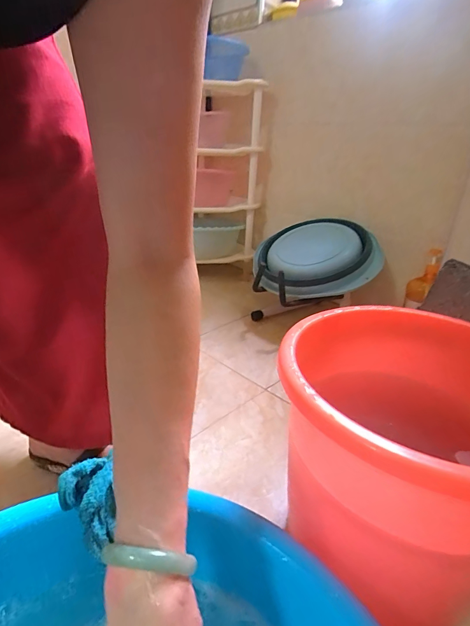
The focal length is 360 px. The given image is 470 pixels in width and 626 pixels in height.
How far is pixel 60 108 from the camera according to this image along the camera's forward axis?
366mm

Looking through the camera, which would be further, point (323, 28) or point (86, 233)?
point (323, 28)

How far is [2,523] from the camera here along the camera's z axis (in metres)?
0.343

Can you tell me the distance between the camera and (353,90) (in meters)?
1.087

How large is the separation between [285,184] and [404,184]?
1.480 ft

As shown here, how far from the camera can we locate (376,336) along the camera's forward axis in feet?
1.936

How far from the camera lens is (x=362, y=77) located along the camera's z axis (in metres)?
1.057

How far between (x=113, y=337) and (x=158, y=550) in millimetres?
154

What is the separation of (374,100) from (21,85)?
1.001 metres

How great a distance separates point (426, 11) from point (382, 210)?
0.495 metres

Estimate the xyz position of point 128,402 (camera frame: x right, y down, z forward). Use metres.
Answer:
(-0.081, 0.068, 0.270)

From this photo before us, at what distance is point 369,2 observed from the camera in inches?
39.64

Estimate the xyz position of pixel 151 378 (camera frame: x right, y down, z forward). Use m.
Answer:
(-0.062, 0.049, 0.267)

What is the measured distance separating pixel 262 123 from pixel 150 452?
126.6 cm

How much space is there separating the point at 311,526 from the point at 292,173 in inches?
46.19

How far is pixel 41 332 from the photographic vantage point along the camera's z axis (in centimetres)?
44.9

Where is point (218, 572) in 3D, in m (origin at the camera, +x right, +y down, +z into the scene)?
(-0.017, 0.264, 0.362)

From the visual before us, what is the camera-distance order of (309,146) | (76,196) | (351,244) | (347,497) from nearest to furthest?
(347,497)
(76,196)
(351,244)
(309,146)

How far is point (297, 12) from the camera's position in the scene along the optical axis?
1134mm

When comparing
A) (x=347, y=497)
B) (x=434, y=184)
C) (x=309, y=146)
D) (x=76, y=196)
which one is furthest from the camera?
(x=309, y=146)

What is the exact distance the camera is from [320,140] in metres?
1.199

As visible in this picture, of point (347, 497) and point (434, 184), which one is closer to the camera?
point (347, 497)

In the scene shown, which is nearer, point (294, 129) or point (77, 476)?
point (77, 476)
